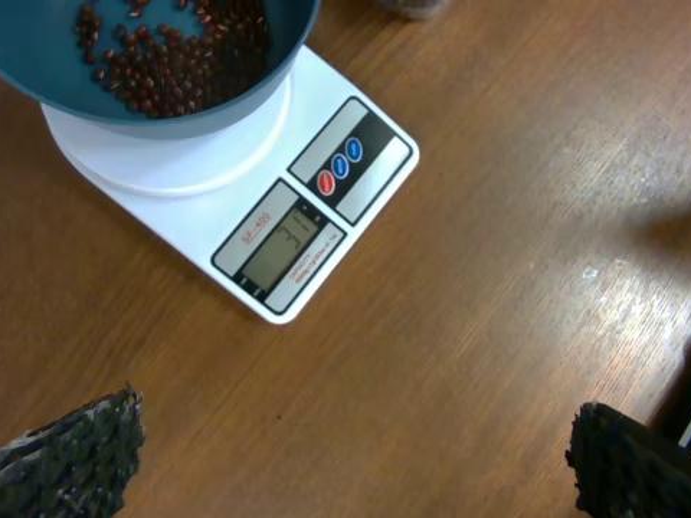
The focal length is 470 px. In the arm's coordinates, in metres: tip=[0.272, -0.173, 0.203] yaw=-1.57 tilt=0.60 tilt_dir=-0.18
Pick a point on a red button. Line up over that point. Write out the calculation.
Red button: pixel (327, 180)
Where the gripper would land: (323, 355)
Offset right in the picture: about -0.001 m
Offset up in the picture: about 0.111 m
Picture right, in the arm's axes = (cos(yaw), sin(yaw)) = (cos(-1.57), sin(-1.57)) = (0.001, -1.000)
Picture up, in the arm's axes = (-sin(yaw), cos(yaw)) = (1.000, 0.001)
Move = offset right * picture right + offset up * picture up = -0.001 * (0.001, -1.000) + 0.111 * (1.000, 0.001) = (0.111, 0.001) m
Goal = tip + move = (0.272, -0.173) + (0.111, 0.001) = (0.383, -0.172) m
Distance to move = sqrt(0.111^2 + 0.001^2) = 0.111 m
Lined up before the move (within 0.02 m)? 0.111 >= 0.02, so no
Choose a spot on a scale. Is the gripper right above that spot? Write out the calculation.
Scale: pixel (264, 193)
Where the gripper would land: (323, 355)
Offset right in the picture: about -0.040 m
Offset up in the picture: about 0.100 m
Picture right, in the arm's axes = (cos(yaw), sin(yaw)) = (cos(-1.57), sin(-1.57)) = (0.001, -1.000)
Picture up, in the arm's axes = (-sin(yaw), cos(yaw)) = (1.000, 0.001)
Move = offset right * picture right + offset up * picture up = -0.040 * (0.001, -1.000) + 0.100 * (1.000, 0.001) = (0.100, 0.040) m
Goal = tip + move = (0.272, -0.173) + (0.100, 0.040) = (0.372, -0.133) m
Distance to move = sqrt(0.100^2 + 0.040^2) = 0.108 m
Lined up (within 0.02 m)? 0.108 >= 0.02, so no
